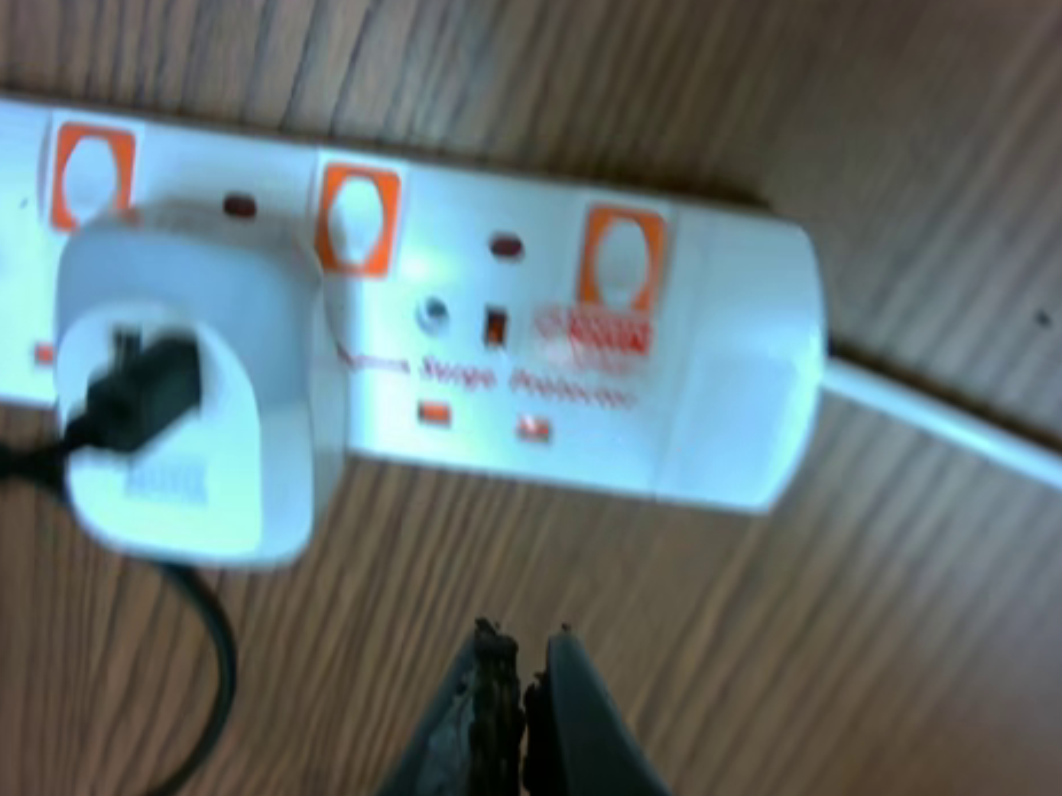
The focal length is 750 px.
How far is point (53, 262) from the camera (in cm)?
15.8
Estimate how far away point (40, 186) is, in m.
0.15
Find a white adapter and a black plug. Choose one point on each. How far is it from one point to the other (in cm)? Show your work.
White adapter: at (173, 271), depth ≈ 12.6 cm
Black plug: at (143, 393), depth ≈ 11.4 cm
Difference in the image plane ≈ 2.1 cm
Depth difference = 12.6 - 11.4 = 1.2 cm
Distance = sqrt(difference in the image plane^2 + depth difference^2) = sqrt(2.1^2 + 1.2^2) = 2.4 cm
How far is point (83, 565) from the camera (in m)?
0.22
